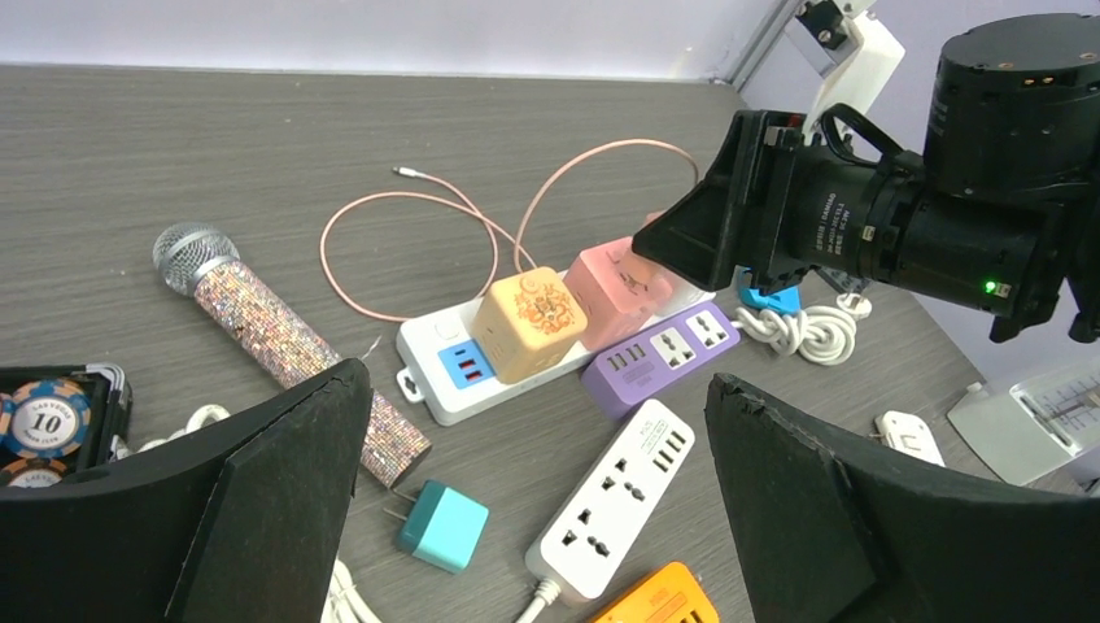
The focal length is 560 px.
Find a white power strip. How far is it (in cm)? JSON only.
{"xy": [579, 550], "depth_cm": 35.2}
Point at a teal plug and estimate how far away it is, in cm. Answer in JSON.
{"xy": [445, 522], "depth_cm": 33.9}
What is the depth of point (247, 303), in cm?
36.3
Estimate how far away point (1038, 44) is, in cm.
20.3
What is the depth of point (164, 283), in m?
0.390
